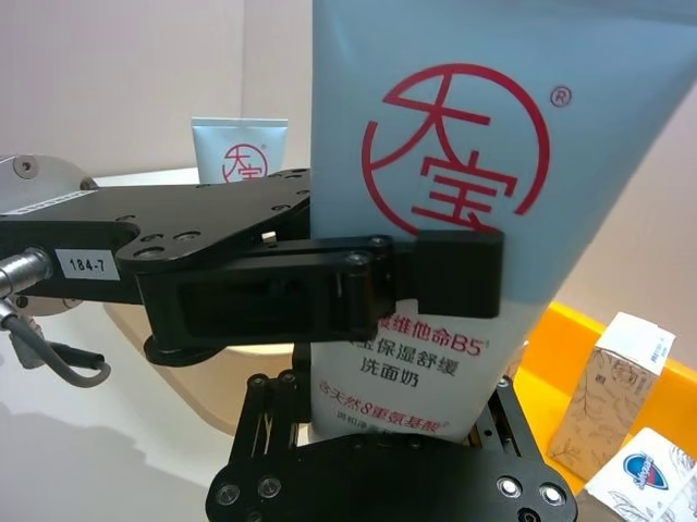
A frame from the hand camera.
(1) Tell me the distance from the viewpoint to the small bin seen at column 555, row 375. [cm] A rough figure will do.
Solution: Depth: 36 cm.
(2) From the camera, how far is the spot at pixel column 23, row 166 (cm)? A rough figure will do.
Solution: It's roughly 14 cm from the lens.
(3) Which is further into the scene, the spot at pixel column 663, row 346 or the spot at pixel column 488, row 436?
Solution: I'd go with the spot at pixel column 663, row 346.
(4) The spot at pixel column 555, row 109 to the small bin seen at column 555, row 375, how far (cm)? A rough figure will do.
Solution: Best guess: 34 cm.
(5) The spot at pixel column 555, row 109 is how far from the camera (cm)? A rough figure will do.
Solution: That's 7 cm.
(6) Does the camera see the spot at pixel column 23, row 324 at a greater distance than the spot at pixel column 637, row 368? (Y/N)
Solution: N.
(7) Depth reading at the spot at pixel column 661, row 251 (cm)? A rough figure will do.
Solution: That's 37 cm.
